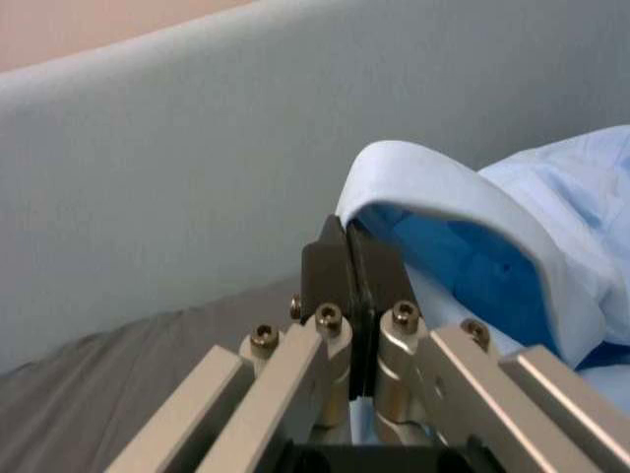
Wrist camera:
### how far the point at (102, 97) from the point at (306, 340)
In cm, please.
58.7 cm

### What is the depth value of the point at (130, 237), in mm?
576 mm

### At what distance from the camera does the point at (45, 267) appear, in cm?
56.5 cm

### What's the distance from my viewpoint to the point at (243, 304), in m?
0.560 m

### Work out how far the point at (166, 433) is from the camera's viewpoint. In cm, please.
6.2 cm

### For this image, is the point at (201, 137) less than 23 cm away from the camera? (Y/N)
N

